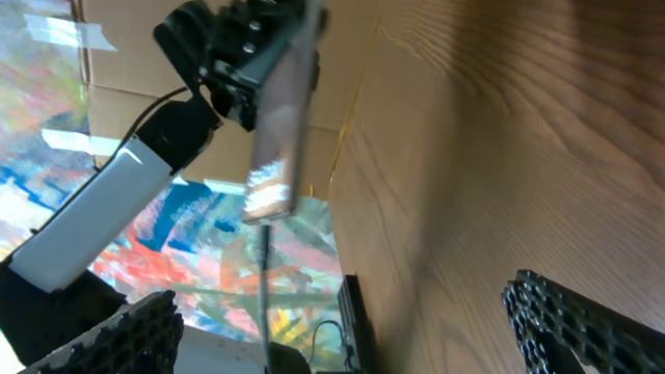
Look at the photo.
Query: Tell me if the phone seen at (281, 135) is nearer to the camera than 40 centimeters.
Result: yes
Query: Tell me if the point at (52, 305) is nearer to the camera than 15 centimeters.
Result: no
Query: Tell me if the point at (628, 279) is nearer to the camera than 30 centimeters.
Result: yes
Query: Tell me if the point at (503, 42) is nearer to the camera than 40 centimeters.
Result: yes
